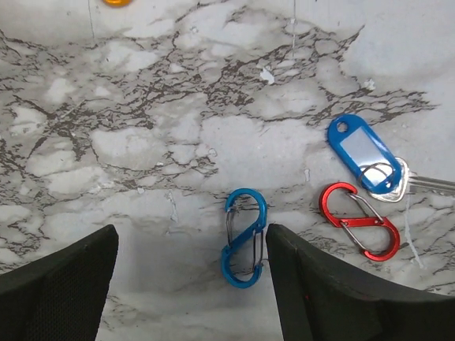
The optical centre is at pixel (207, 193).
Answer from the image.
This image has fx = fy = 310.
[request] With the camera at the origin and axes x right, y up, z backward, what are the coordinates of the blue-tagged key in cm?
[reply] (7.8, 2.8, -16.4)
